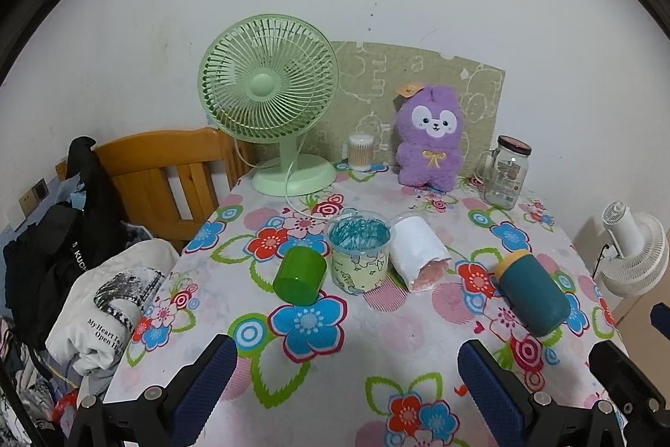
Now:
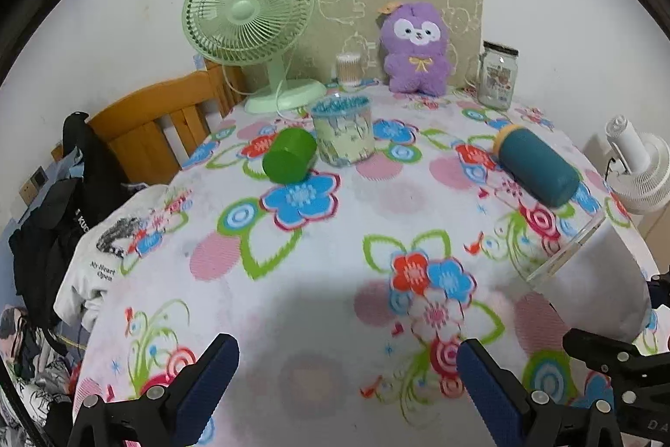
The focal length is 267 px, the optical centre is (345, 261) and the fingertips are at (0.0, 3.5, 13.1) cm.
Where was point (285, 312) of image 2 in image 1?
[295, 441]
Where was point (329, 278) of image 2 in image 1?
[334, 415]
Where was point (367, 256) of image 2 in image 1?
[368, 397]
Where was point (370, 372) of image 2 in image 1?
out of view
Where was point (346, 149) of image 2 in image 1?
[363, 281]
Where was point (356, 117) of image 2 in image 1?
[378, 253]
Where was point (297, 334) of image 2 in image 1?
out of view
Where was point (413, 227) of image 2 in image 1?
[411, 368]
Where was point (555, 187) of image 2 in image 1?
[547, 322]
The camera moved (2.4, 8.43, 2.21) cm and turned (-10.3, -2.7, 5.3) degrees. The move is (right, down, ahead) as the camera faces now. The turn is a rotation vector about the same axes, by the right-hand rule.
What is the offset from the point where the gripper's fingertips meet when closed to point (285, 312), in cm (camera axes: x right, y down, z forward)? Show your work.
Same point in image 1: (295, 441)
Lens distortion: too large to triangulate
Estimated depth: about 19.1 cm
Right of the camera: about -4.4 cm
Down from the camera: about 3.8 cm
From the fingertips = (right, down, depth) - fingertips = (-4.4, 3.8, 19.1) - (0.0, 3.5, 13.1) = (-4.4, 0.3, 6.0) cm
Would closing now pinch that exact spot? no
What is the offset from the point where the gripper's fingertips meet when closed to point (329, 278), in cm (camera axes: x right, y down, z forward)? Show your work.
Same point in image 1: (334, 415)
Lens distortion: too large to triangulate
Estimated depth: about 20.6 cm
Right of the camera = (x - centre x) * depth / focal length = (329 - 345) * 20.6 / 267 = -1.2 cm
Down from the camera = (y - centre y) * depth / focal length = (278 - 261) * 20.6 / 267 = 1.3 cm
From the fingertips = (right, down, depth) - fingertips = (-1.2, 1.3, 20.6) - (0.0, 3.5, 13.1) = (-1.2, -2.2, 7.5) cm
Would closing now pinch that exact spot? no
